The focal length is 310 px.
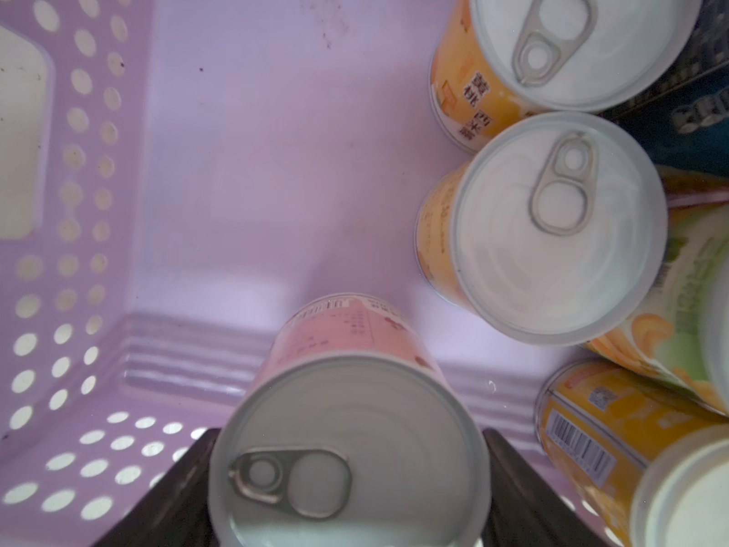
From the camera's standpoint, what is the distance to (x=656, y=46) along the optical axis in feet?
0.34

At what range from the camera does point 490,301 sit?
113mm

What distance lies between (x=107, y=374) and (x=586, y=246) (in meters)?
0.24

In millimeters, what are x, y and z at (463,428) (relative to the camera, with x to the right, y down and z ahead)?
(26, 39, 83)

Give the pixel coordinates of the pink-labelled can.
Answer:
[336, 341]

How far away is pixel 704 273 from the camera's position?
0.10 meters

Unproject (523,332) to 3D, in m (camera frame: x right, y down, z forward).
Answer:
(0.059, 0.020, 0.116)

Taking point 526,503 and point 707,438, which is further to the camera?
point 707,438

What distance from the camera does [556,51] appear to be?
0.347 ft

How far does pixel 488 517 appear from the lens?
80 mm

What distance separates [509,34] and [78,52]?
0.565 ft

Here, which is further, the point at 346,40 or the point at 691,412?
the point at 346,40

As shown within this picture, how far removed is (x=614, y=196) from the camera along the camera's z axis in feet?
0.36

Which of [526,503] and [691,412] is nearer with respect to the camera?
[526,503]

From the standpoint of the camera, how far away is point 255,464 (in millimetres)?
77

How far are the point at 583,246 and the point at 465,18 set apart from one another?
0.09 meters

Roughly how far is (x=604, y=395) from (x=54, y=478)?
0.24 metres

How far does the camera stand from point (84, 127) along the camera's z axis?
0.439 ft
